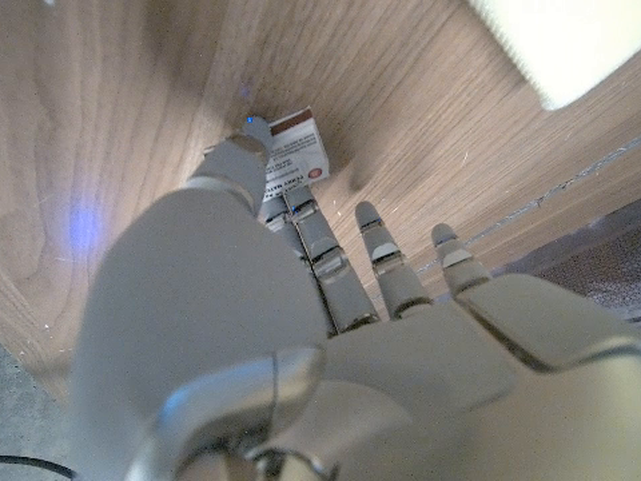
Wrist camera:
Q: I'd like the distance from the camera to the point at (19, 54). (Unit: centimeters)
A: I'd estimate 8.2 centimeters.
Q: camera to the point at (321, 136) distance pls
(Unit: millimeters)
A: It's roughly 133 millimeters from the lens.
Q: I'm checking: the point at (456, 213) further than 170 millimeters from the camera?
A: Yes
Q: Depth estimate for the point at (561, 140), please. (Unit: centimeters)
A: Close to 18.6 centimeters.
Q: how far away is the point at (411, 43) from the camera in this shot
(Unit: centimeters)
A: It's about 10.8 centimeters away.
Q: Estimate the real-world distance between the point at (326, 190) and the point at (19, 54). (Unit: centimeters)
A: Approximately 12.2 centimeters.
